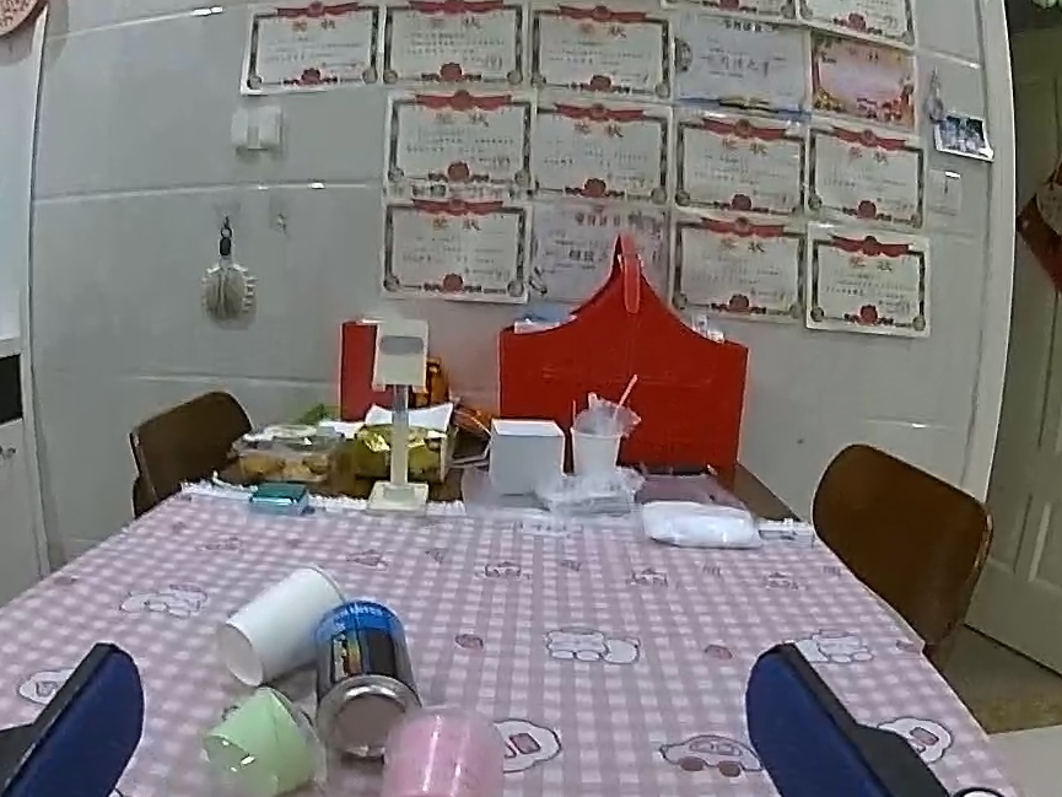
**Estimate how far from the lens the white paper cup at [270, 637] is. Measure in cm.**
About 51.9 cm from the camera.

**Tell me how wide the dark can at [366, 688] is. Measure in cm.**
My estimate is 5.9 cm.

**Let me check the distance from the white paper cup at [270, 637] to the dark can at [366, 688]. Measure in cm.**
Around 11.5 cm.

